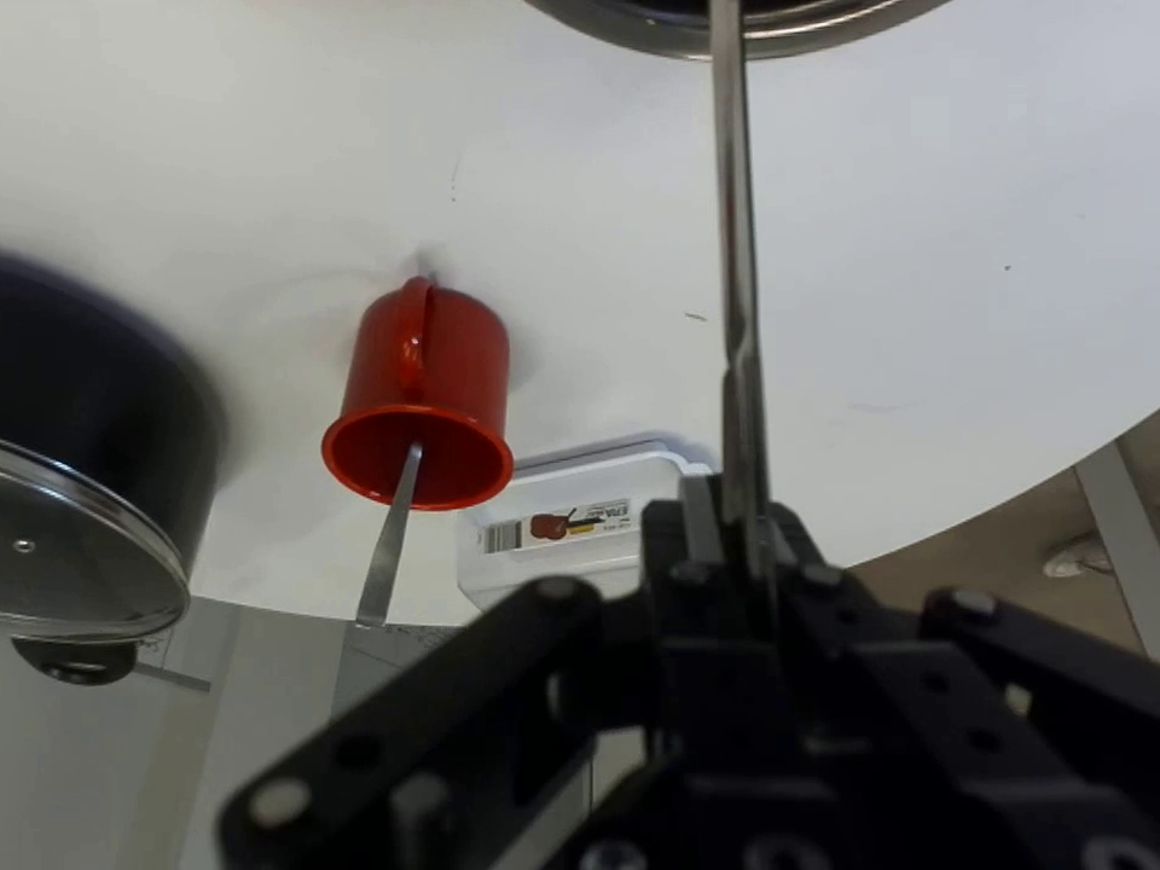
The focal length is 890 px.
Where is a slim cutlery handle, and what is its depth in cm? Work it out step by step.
Pixel: (392, 544)
Opposite edges: (369, 627), (409, 448)
Apparent size = √((409 - 369)² + (627 - 448)²) = 183 px
True size ≈ 9.4 cm
Distance from the camera = focal length · true size / apparent size = 890 · 9.4 / 183 = 45.7 cm
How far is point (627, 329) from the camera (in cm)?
45.2
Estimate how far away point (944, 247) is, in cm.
40.0
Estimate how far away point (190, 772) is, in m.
1.208
